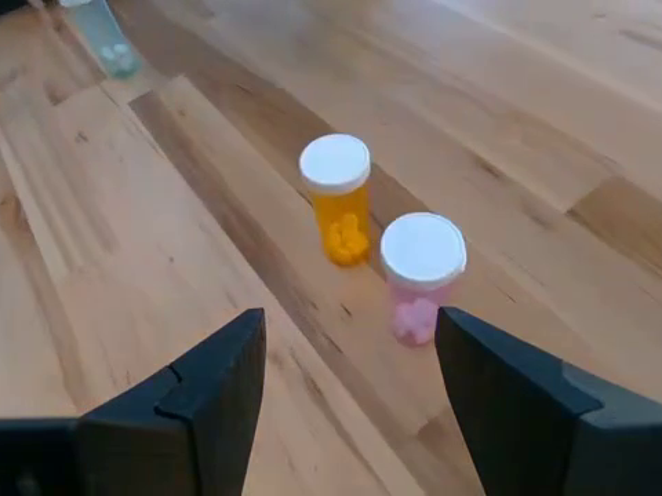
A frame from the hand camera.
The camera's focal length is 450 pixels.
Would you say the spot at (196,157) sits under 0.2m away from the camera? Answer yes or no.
No.
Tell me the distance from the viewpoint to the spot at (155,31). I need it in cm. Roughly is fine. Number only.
35
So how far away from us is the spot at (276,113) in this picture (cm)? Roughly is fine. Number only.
28
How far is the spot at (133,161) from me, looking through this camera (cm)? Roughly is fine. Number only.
27
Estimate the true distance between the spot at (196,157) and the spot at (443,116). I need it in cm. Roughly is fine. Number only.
15
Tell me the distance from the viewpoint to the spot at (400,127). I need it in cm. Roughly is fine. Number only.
26
